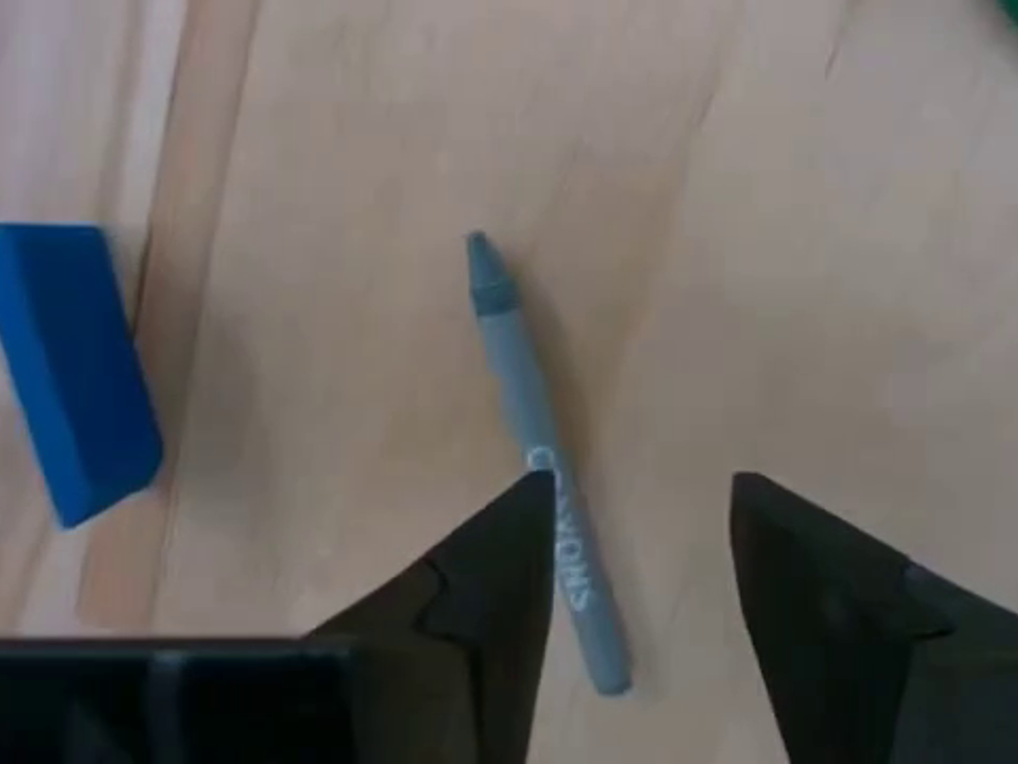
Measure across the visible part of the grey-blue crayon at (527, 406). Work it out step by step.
Actual size: about 9.9 cm
Endpoints: (474, 235), (616, 693)
Apparent size = sqrt((616 - 474)^2 + (693 - 235)^2) = 480 px
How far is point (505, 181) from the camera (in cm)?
12.8
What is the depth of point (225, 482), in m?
0.143
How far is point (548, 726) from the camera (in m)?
0.154
